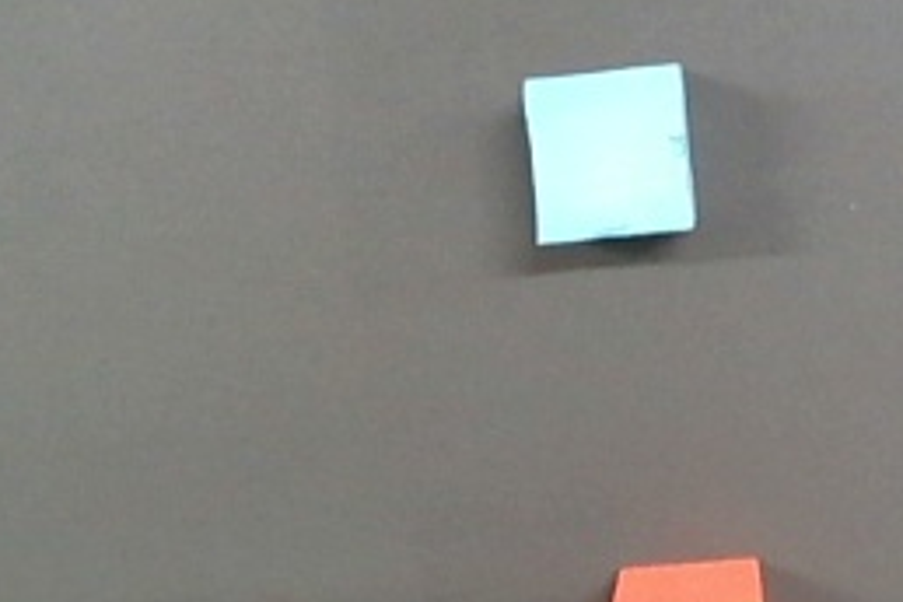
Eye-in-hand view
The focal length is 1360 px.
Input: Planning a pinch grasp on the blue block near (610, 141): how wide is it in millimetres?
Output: 60 mm
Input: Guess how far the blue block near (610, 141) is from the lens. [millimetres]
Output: 515 mm
